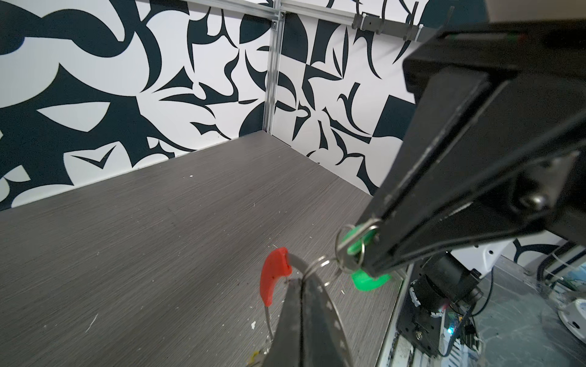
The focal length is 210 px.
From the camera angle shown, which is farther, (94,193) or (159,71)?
(159,71)

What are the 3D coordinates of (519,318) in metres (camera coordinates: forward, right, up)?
(0.450, 0.481, -0.295)

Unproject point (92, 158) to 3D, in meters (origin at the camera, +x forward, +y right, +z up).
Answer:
(0.522, -0.531, 0.040)

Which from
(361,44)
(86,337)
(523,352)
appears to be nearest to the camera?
(86,337)

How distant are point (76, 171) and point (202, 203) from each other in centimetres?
31.0

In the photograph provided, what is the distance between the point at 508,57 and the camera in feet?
0.229

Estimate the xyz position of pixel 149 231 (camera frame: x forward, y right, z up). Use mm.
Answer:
(444, -328, -114)

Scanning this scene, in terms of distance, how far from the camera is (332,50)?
69.4 cm

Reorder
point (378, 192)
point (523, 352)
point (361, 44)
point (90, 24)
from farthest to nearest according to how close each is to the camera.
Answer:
point (361, 44) → point (90, 24) → point (523, 352) → point (378, 192)

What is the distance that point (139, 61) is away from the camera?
513mm

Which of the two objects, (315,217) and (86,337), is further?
(315,217)

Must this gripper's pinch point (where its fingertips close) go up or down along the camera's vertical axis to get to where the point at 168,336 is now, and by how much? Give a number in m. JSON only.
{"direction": "down", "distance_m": 0.182}

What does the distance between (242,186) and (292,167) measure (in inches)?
8.03

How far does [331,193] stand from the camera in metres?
0.678

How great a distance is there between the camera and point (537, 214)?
0.255ft

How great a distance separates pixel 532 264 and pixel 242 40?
3.533ft

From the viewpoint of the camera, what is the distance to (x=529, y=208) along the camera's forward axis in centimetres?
7.8

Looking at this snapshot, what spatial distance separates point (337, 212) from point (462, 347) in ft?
1.167

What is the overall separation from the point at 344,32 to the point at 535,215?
72.3 centimetres

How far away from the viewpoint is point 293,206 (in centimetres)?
59.1

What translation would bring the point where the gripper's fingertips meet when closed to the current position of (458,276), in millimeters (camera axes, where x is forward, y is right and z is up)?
(249, 266, -108)

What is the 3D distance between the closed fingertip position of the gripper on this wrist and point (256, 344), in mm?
320

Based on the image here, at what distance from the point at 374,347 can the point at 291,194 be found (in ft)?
1.282

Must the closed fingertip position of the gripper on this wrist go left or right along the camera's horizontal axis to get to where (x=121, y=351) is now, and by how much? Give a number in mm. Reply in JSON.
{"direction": "left", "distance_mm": 257}

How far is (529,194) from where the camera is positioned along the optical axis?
7.6 cm

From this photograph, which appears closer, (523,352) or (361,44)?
(523,352)

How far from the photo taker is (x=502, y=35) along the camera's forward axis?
77 mm
